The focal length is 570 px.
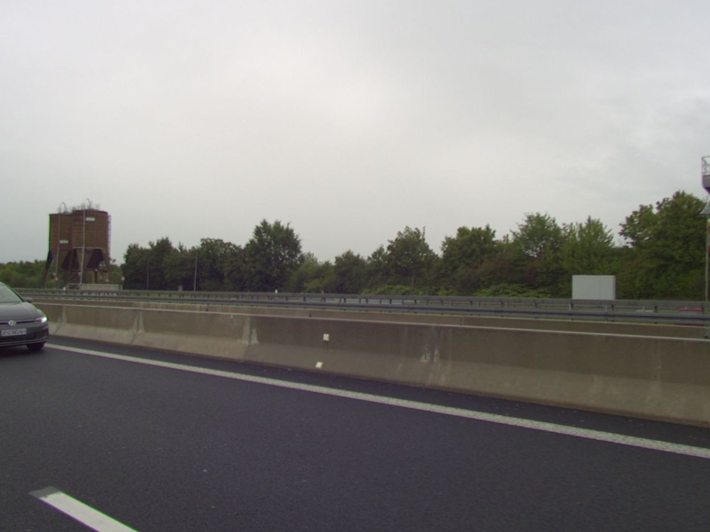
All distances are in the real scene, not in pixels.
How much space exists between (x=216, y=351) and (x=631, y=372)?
21.3ft

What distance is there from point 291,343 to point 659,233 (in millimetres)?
59534

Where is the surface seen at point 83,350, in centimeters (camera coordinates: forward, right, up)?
(1126, -561, -171)

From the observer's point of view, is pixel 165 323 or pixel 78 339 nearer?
pixel 165 323

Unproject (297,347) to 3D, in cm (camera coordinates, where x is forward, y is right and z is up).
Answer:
(892, -93, -126)

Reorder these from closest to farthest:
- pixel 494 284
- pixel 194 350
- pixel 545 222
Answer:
pixel 194 350, pixel 545 222, pixel 494 284

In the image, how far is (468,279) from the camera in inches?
3113

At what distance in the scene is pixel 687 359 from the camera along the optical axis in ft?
19.5

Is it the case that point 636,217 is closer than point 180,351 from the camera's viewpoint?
No

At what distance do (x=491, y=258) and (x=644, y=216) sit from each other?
22.5 m

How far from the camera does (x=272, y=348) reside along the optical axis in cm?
928

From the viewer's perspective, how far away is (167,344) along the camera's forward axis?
10.9 m

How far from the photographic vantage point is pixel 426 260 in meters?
60.5

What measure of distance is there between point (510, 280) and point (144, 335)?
2627 inches

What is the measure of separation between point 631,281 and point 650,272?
1.87 meters

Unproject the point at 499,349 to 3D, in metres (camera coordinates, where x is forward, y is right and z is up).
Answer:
(7.08, 1.73, -0.99)

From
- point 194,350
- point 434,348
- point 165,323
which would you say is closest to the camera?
point 434,348

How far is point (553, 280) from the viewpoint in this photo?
6906 centimetres

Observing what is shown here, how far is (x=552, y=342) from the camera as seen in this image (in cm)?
669

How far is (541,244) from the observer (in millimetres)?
72457

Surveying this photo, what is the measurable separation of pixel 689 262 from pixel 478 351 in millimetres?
58299

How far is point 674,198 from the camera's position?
200ft

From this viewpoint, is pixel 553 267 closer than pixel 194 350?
No
